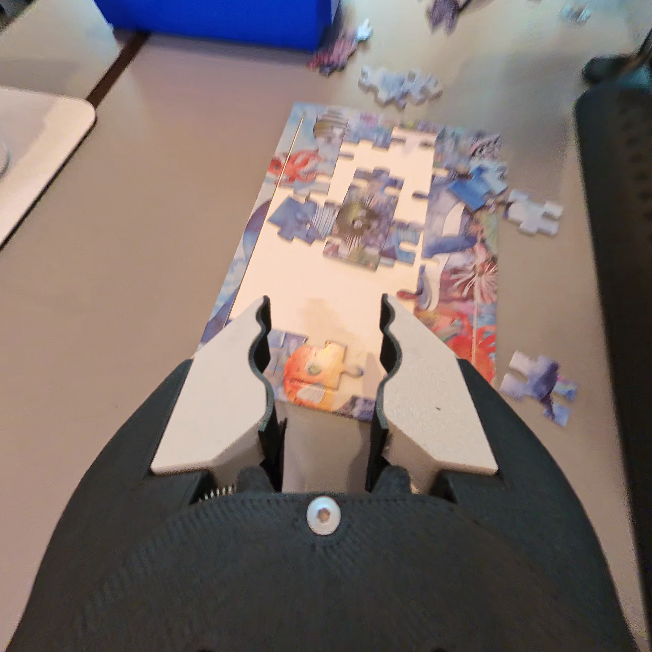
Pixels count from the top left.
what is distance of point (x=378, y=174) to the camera 26.0 cm.
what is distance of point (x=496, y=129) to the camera 28.2 cm.
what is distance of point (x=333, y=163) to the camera 26.5 cm.
